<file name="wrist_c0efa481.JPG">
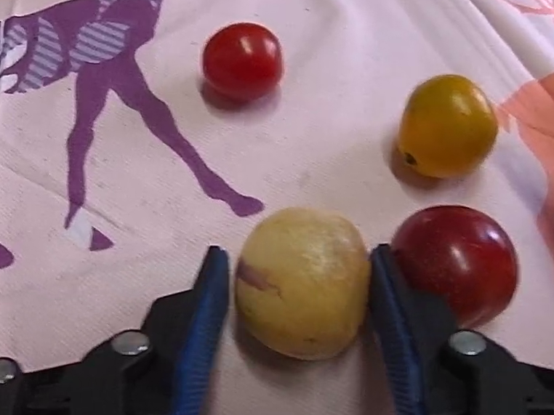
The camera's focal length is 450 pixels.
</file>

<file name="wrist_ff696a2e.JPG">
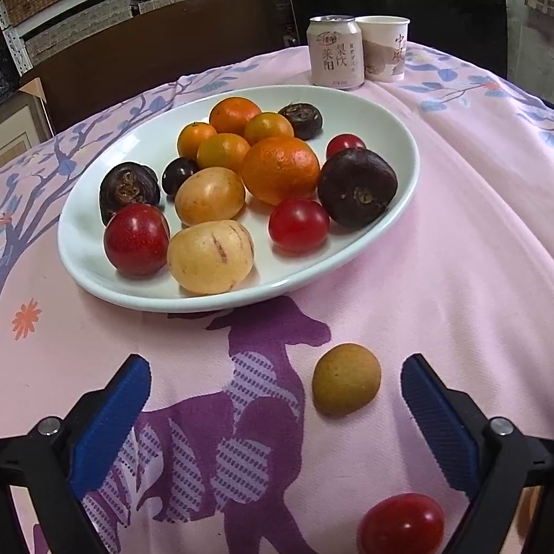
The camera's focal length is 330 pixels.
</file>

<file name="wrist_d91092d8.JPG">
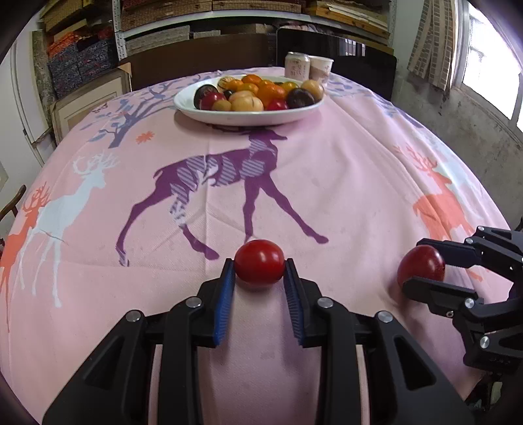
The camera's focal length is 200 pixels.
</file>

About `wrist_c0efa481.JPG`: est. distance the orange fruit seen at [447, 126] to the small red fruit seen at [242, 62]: 74 millimeters
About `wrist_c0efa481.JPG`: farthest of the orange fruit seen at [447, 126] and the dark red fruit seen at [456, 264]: The orange fruit
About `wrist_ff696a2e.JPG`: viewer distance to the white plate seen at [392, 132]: 207 millimeters
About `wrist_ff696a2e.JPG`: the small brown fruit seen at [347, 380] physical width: 29 millimeters
